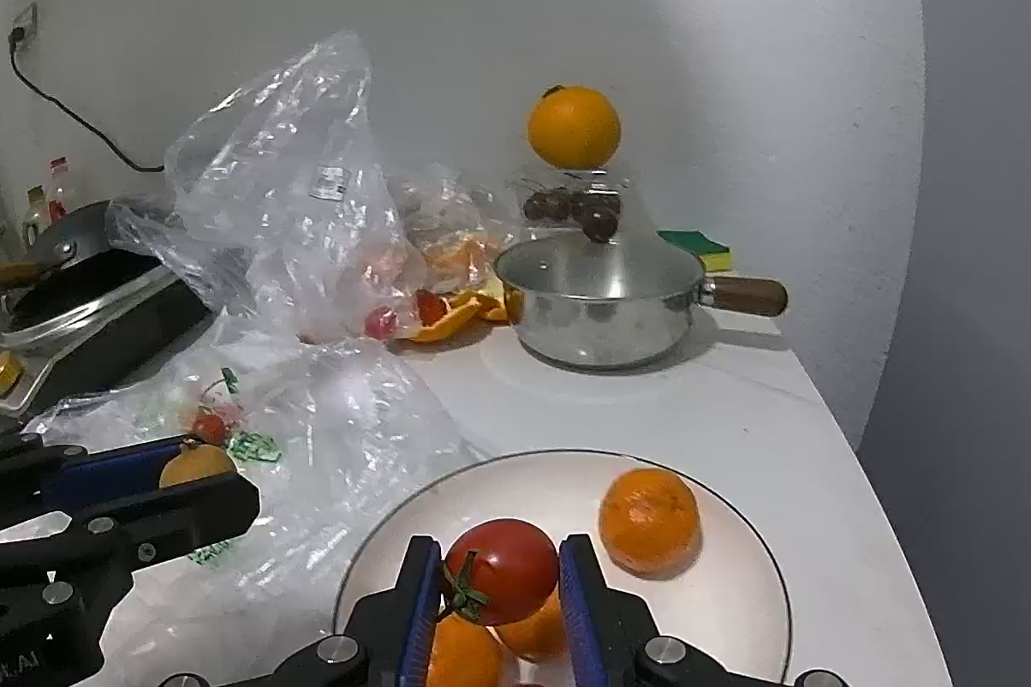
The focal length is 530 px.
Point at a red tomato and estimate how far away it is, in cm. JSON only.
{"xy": [513, 576], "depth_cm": 10.9}
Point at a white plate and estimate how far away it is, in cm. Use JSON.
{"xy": [727, 602], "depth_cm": 19.4}
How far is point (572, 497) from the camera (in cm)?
25.4
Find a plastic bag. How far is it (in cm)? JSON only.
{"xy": [356, 433], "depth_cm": 27.4}
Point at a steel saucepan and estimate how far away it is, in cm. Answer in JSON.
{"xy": [589, 305], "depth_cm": 34.3}
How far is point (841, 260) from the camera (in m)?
0.582
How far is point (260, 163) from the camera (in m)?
0.370
